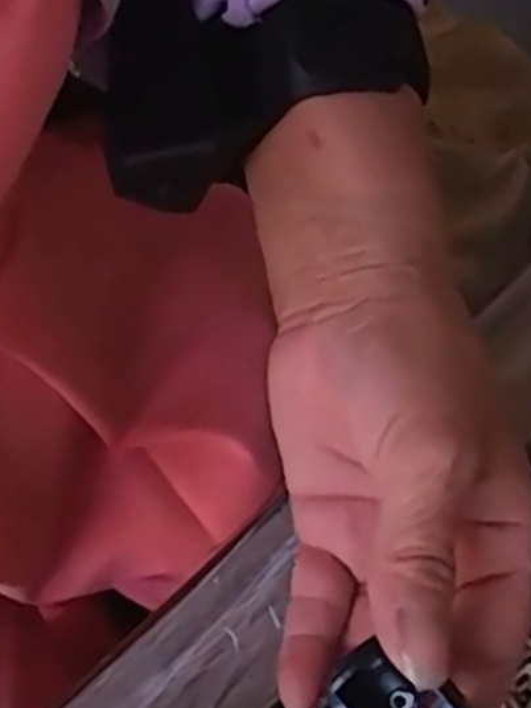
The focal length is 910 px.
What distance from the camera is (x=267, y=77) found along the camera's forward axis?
0.254 m

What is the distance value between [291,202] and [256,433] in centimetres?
17.0

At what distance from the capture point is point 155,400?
41.2cm

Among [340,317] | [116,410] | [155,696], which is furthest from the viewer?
[116,410]

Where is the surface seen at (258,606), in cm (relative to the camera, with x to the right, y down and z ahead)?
(-0.2, 7.7, 27.7)

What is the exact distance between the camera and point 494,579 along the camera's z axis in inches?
8.70

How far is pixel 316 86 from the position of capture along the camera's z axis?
9.66 inches

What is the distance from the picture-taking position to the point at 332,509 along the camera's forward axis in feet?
0.815

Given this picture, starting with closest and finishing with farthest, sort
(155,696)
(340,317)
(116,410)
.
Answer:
(340,317), (155,696), (116,410)

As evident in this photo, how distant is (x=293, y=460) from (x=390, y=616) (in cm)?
6.4

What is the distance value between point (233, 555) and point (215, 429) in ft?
0.418

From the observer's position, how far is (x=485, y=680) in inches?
8.49

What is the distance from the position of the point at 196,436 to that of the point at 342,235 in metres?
0.190

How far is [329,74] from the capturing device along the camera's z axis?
24.6cm

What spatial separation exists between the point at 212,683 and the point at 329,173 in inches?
6.01

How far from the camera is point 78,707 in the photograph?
270mm

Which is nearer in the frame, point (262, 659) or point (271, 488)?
point (262, 659)

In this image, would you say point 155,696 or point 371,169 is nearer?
point 371,169

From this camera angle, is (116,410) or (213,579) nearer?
(213,579)

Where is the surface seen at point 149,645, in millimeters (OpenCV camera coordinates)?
(-35, 88, 277)

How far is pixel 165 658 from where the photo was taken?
0.900ft

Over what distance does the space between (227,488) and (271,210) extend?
185 mm

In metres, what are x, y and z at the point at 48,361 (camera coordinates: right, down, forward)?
(-0.081, 0.003, 0.345)
